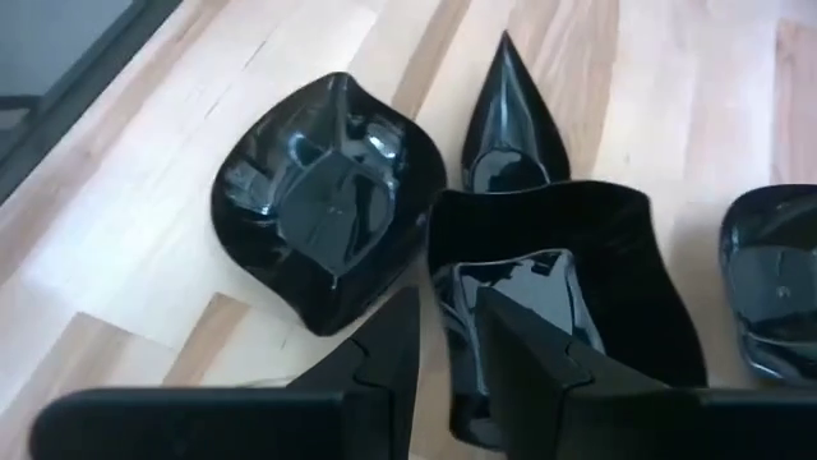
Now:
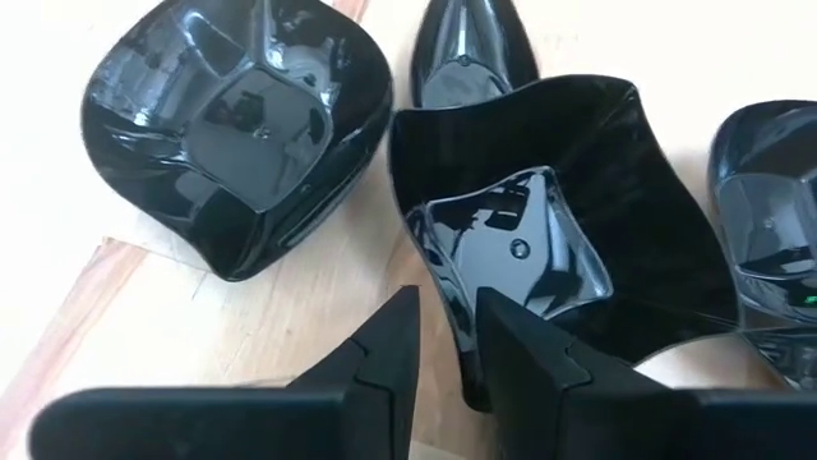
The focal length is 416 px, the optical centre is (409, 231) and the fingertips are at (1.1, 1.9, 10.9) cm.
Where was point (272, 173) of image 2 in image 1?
[344, 243]
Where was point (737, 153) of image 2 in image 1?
[748, 229]
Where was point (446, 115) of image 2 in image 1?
[484, 198]
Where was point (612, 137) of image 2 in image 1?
[621, 234]
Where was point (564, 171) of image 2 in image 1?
[580, 255]
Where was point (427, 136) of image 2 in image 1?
[465, 213]
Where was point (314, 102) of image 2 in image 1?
[380, 187]
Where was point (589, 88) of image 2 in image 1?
[604, 193]
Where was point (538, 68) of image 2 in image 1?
[567, 157]
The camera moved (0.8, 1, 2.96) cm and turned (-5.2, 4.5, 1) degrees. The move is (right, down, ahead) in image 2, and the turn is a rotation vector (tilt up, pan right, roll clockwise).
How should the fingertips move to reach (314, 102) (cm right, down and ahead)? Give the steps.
Same point in image 1: (380, 187)
Lens distortion: small
Without the rotation = (380, 187) rotated by (5.2, -4.5, -1) degrees = (345, 149)
Shift in y = 149 - 102 = 47 px
Pixels from centre = 149 - 231 = -82 px
Depth = (focal length * move down - pixels from centre * move ahead) / shift = (416 * 1 - (-82) * 2.96) / 47 = (416 - (-242.72)) / 47 = 658.72 / 47 = 14.0 cm
Right of the camera = (x - centre x) * depth / focal length = (314 - 409) * 14.0 / 416 = -3.2 cm
Down from the camera = (y - centre y) * depth / focal length = (102 - 231) * 14.0 / 416 = -4.3 cm
From the fingertips = (right, down, depth) - fingertips = (-3.2, -4.3, 14.0) - (1.1, 1.9, 10.9) = (-4.3, -6.2, 3.1) cm
Is that point where the fingertips would close? no
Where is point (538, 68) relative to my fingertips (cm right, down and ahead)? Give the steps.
Same point in image 1: (567, 157)
Lens distortion: small
Without the rotation = (567, 157) rotated by (5.2, -4.5, -1) degrees = (532, 117)
Shift in y = 117 - 68 = 49 px
Pixels from centre = 117 - 231 = -114 px
Depth = (focal length * move down - pixels from centre * move ahead) / shift = (416 * 1 - (-114) * 2.96) / 49 = (416 - (-337.44)) / 49 = 753.44 / 49 = 15.4 cm
Right of the camera = (x - centre x) * depth / focal length = (538 - 409) * 15.4 / 416 = 4.8 cm
Down from the camera = (y - centre y) * depth / focal length = (68 - 231) * 15.4 / 416 = -6.0 cm
From the fingertips = (right, down, depth) - fingertips = (4.8, -6.0, 15.4) - (1.1, 1.9, 10.9) = (3.7, -7.9, 4.5) cm
Is that point where the fingertips would close? no
